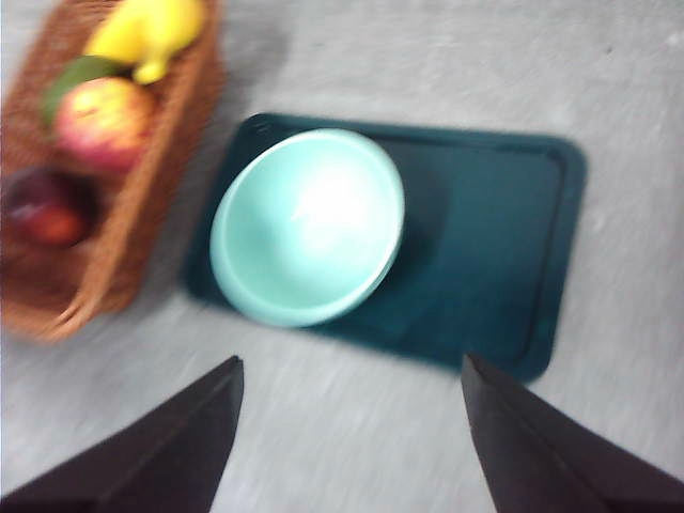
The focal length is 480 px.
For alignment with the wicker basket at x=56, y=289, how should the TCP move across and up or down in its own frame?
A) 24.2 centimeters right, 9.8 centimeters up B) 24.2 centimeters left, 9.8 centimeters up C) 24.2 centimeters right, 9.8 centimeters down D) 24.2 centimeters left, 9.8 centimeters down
D
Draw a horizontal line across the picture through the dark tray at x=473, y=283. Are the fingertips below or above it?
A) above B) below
B
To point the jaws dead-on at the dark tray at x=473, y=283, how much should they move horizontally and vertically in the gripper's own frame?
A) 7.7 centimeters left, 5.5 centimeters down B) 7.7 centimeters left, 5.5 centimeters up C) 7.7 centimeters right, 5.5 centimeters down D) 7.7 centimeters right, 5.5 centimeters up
C
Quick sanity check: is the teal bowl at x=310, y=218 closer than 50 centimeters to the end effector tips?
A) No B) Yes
B
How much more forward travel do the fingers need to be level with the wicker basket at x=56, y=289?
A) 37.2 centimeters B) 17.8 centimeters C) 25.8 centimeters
C
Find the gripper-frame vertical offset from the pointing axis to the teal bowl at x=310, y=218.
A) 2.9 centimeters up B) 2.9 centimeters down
B
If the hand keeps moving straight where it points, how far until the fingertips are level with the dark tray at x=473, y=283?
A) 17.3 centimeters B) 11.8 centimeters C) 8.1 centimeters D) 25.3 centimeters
A
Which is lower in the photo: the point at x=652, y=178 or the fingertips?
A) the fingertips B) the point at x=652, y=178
A
